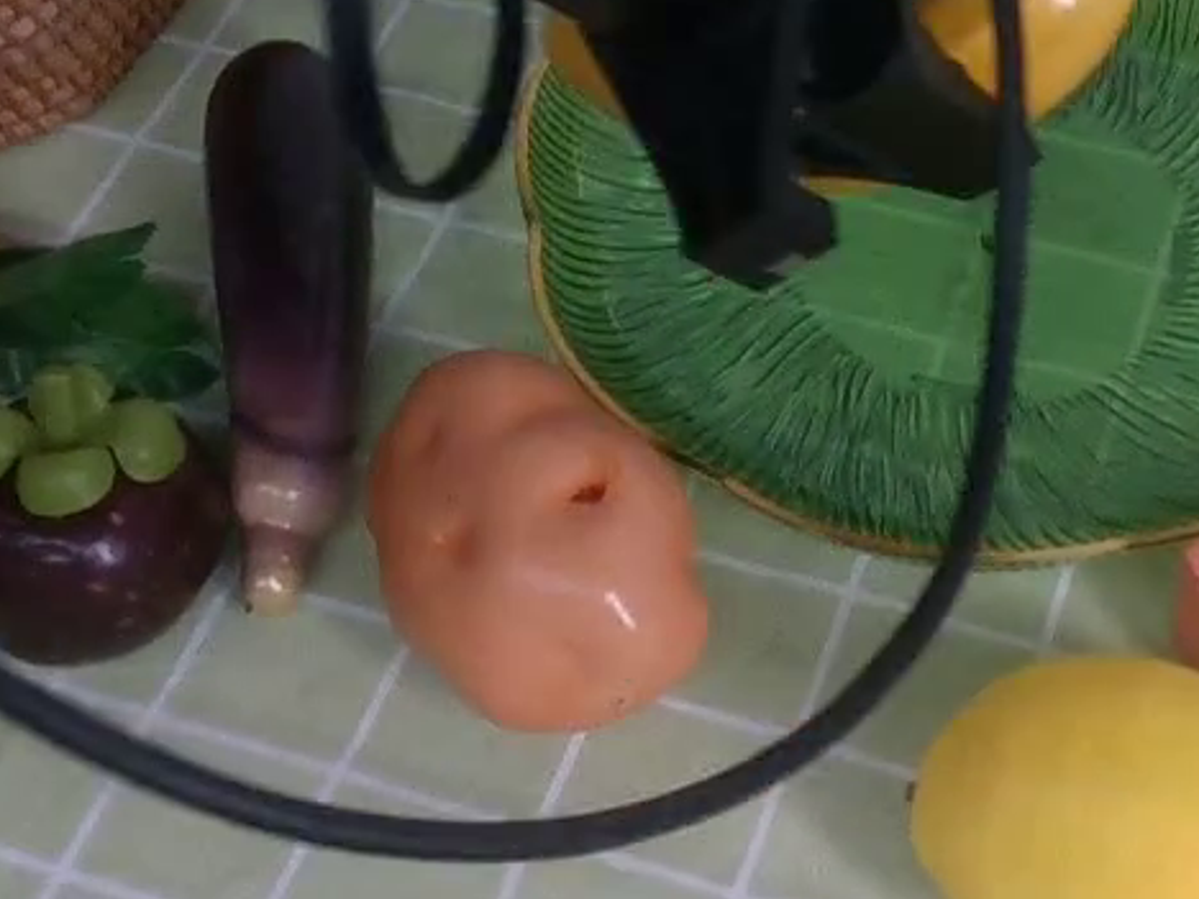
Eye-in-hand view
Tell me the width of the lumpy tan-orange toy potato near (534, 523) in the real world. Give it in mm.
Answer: 71 millimeters
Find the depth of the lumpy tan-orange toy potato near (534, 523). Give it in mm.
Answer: 499 millimeters
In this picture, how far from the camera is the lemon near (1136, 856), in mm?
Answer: 447 millimeters
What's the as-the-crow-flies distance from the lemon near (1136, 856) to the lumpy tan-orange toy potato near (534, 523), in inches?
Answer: 5.7 inches
